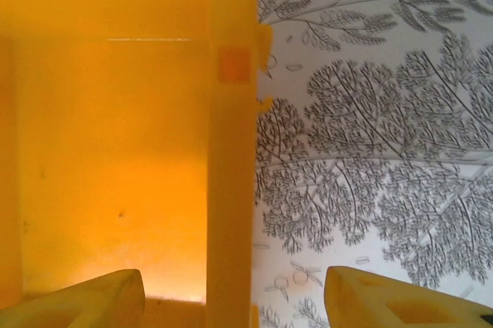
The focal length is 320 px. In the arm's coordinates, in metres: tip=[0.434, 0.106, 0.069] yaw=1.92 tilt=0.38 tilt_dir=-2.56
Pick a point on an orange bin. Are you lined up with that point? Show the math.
Orange bin: at (110, 109)
Spot straight below the gripper: (234, 282)
Error right in the picture ≈ -0.058 m
Error up in the picture ≈ 0.055 m
Picture right, in the arm's axes = (cos(yaw), sin(yaw)) = (cos(1.92), sin(1.92)) = (-0.342, 0.940)
Picture up, in the arm's axes = (-sin(yaw), cos(yaw)) = (-0.940, -0.342)
Move = error right × picture right + error up × picture up = -0.058 × (-0.342, 0.940) + 0.055 × (-0.940, -0.342) = (-0.032, -0.073) m
Goal = tip + move = (0.434, 0.106) + (-0.032, -0.073) = (0.402, 0.033) m
Length of the move = √((-0.032)² + (-0.073)²) = 0.080 m
Lined up (within 0.02 m)? 0.080 ≥ 0.02, so no
